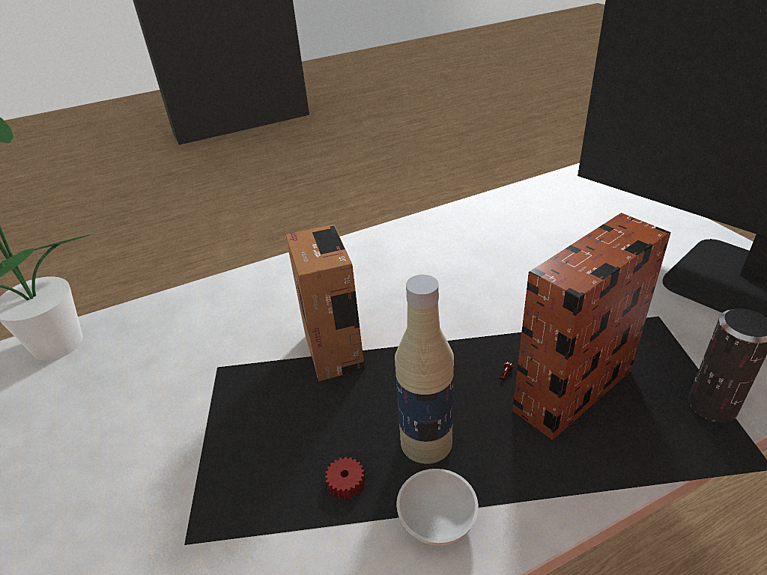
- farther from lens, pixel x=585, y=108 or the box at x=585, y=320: Pixel x=585, y=108.
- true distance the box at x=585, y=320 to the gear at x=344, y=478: 30.0 centimeters.
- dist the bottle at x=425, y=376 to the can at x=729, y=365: 33.1 centimeters.
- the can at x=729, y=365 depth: 60.2 centimeters.
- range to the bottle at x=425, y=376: 55.3 centimeters.
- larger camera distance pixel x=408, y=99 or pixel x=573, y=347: Pixel x=408, y=99.
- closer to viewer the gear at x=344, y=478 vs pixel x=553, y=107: The gear at x=344, y=478.
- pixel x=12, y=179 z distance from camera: 334.2 centimeters.
